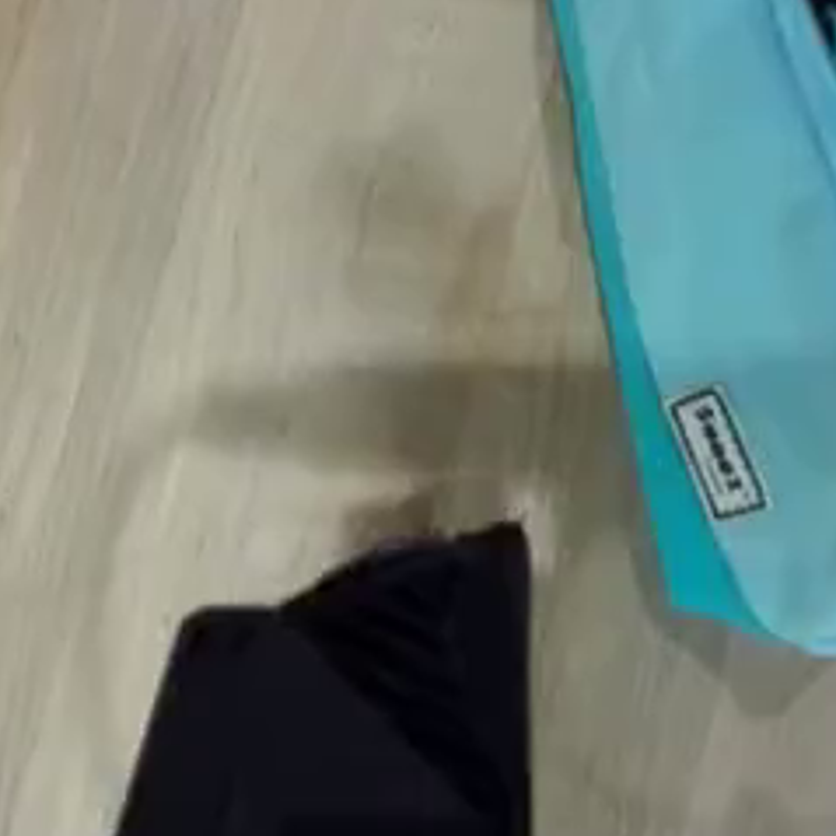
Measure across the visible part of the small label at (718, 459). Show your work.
True size ≈ 3.2 cm
Edges: (690, 393), (741, 512)
Apparent size = √((741 − 690)² + (512 − 393)²) = 129 px
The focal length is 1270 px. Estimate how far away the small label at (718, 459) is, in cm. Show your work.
Depth = focal length × true size ÷ apparent size = 1270 × 3.2 ÷ 129 = 31.5 cm
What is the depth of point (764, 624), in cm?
32.5
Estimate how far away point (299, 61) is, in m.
0.364
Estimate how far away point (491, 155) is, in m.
0.364
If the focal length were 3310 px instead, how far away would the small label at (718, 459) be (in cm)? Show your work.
Depth = focal length × true size ÷ apparent size = 3310 × 3.2 ÷ 129 = 82.1 cm
